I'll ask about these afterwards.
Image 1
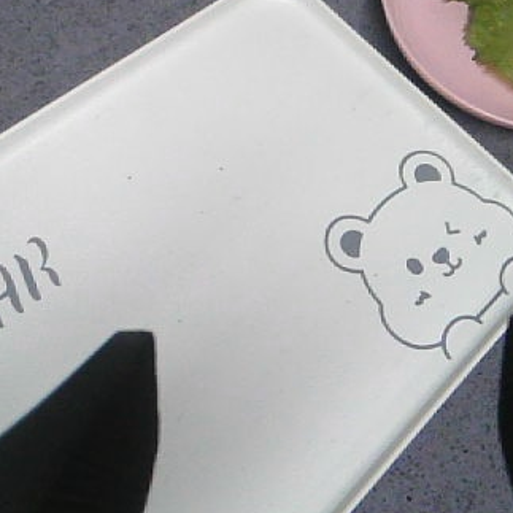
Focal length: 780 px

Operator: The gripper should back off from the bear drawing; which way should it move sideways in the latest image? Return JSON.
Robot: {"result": "left"}
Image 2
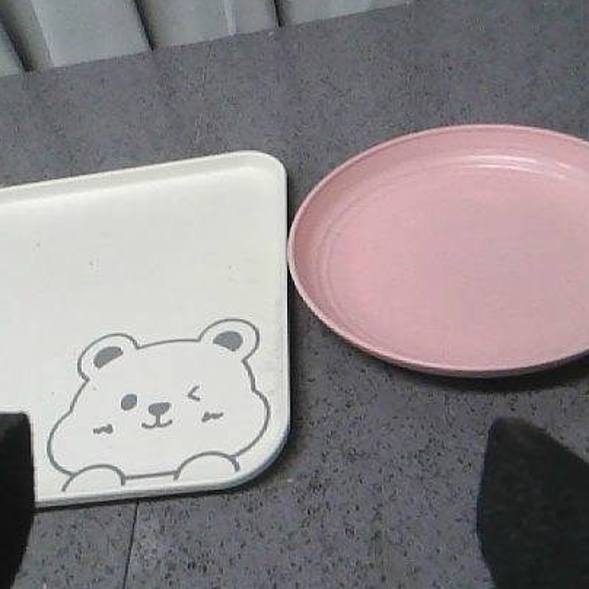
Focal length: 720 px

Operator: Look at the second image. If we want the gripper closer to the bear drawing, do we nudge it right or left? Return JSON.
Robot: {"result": "left"}
